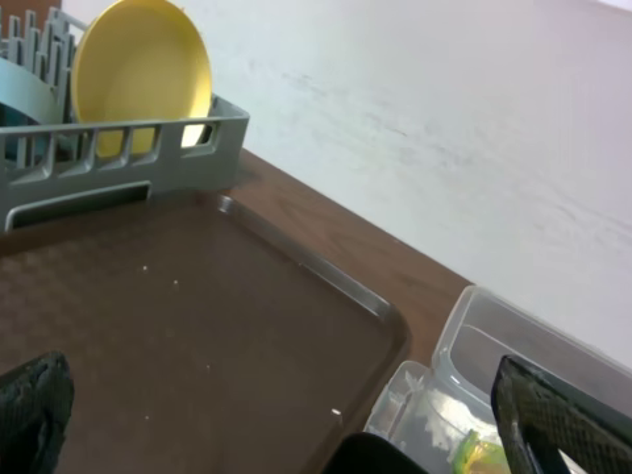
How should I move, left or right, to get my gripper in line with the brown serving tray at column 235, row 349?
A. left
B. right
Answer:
A
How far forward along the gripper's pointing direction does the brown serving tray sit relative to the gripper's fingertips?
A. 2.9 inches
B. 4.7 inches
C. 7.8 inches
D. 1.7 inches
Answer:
C
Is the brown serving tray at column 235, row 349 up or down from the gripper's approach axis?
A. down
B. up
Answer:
A
